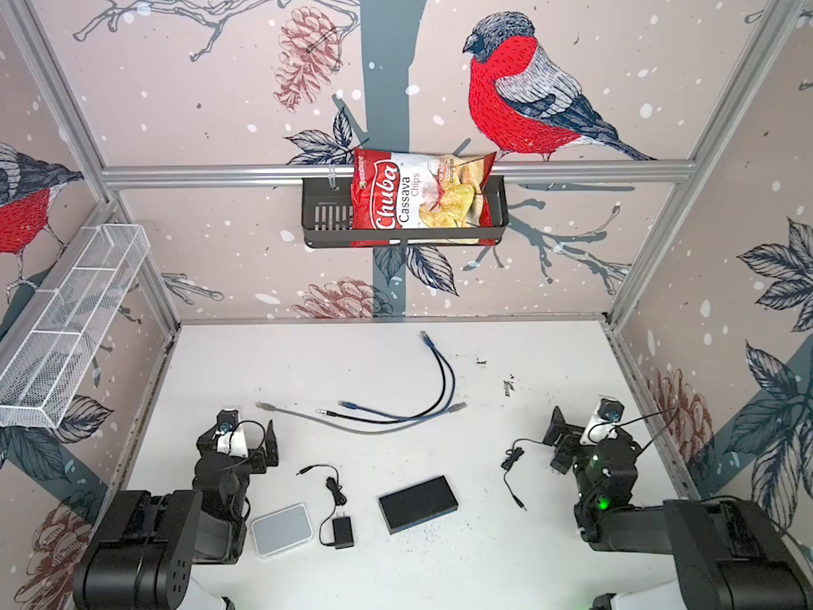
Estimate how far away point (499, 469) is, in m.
0.965
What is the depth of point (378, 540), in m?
0.867
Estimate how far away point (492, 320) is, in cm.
129.3
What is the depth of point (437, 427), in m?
1.024
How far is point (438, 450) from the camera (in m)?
0.988
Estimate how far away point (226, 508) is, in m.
0.710
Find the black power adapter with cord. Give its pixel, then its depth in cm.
(342, 525), 86.6 cm
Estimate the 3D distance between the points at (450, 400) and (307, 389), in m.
0.336
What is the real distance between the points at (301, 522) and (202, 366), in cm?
49.1
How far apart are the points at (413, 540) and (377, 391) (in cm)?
35.3
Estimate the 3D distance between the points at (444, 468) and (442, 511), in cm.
10.2
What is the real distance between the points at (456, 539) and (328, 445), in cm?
32.3
